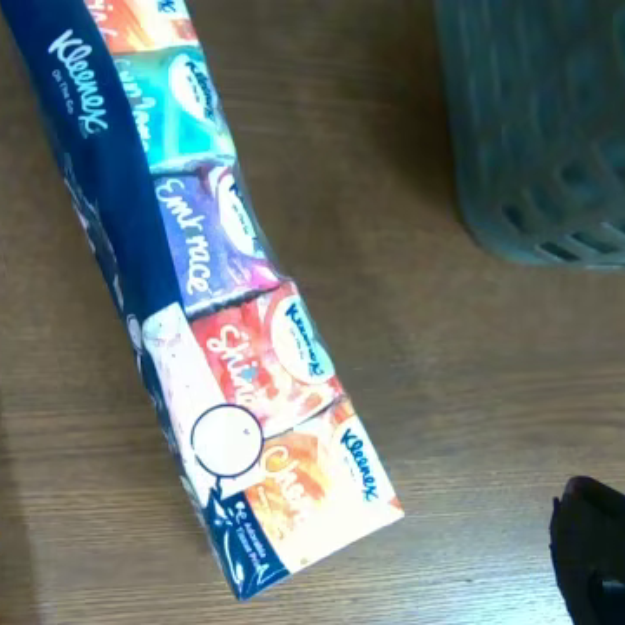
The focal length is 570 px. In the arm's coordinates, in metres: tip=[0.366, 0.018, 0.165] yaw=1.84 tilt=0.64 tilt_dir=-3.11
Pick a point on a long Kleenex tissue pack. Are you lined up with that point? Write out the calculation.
Long Kleenex tissue pack: at (285, 478)
Spot straight below the gripper: (222, 456)
Error right in the image: about 0.024 m
Error up in the image: about -0.009 m
Image right, in the arm's axes = (cos(yaw), sin(yaw)) = (cos(1.84), sin(1.84)) = (-0.266, 0.964)
Image up, in the arm's axes = (-sin(yaw), cos(yaw)) = (-0.964, -0.266)
Move = error right * image right + error up * image up = 0.024 * (-0.266, 0.964) + (-0.009) * (-0.964, -0.266) = (0.002, 0.026) m
Goal = tip + move = (0.366, 0.018) + (0.002, 0.026) = (0.368, 0.044) m
Distance to move = sqrt(0.002^2 + 0.026^2) = 0.026 m
Lined up (within 0.02 m)? 0.026 >= 0.02, so no
